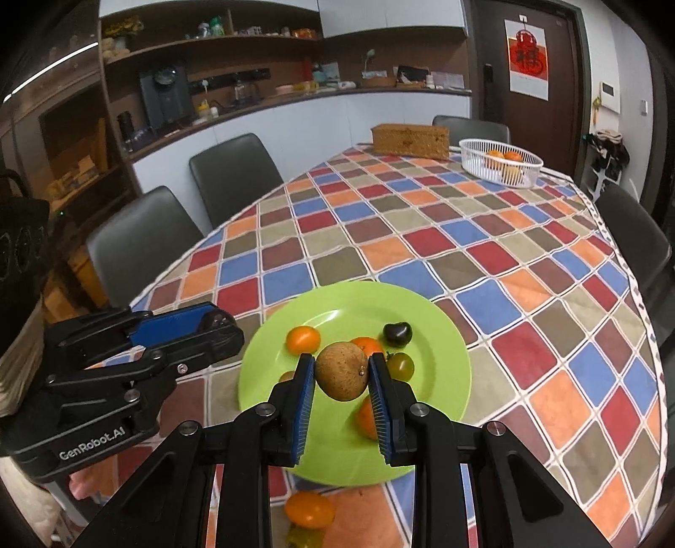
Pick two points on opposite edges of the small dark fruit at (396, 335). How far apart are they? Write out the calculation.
Actual size ≈ 2.9 cm
Edge pixels: (383, 337), (412, 333)
Size in the image = √((412 − 383)² + (337 − 333)²) = 29 px
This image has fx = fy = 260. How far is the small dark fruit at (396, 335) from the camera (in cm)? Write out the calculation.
Depth = focal length × actual size ÷ size in the image = 260 × 2.9 ÷ 29 = 26.0 cm
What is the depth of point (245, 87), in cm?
114.9
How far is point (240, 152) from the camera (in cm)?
94.0
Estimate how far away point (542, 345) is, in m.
0.227
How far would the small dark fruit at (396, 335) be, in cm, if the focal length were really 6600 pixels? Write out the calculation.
Depth = focal length × actual size ÷ size in the image = 6600 × 2.9 ÷ 29 = 660.0 cm
